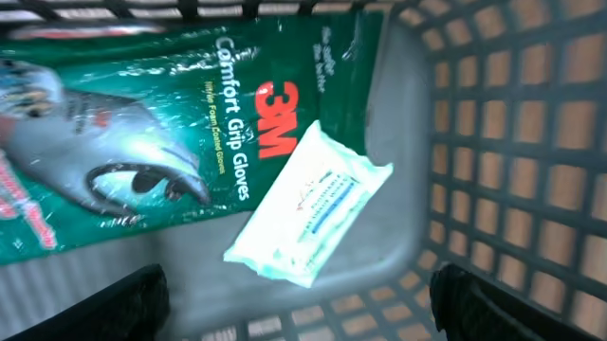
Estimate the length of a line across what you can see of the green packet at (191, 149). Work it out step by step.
Actual size: about 12.6 cm
Opposite edges: (181, 30), (198, 220)
Apparent size = sqrt((198 - 181)^2 + (220 - 30)^2) = 191 px
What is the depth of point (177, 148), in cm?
19.4
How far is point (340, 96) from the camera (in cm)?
21.7
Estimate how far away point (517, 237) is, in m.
0.201
